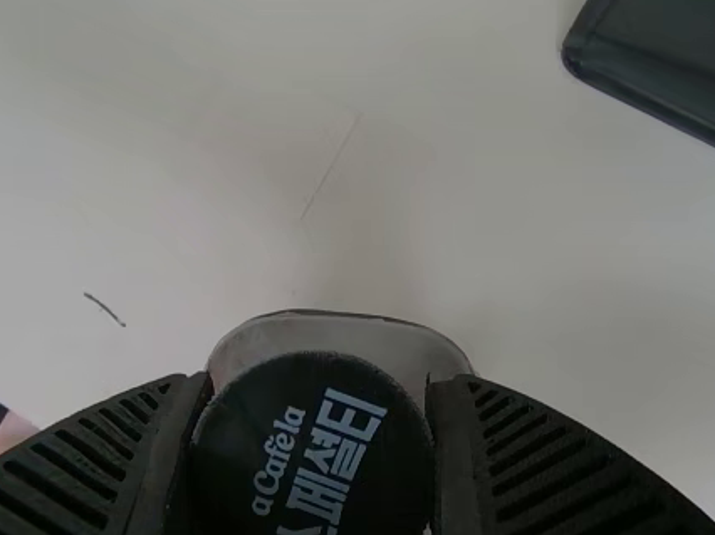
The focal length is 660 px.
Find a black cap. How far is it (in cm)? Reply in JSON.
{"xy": [313, 478], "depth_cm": 9.3}
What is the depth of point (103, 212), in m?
0.275
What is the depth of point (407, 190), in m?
0.272
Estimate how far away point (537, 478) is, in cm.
8.7
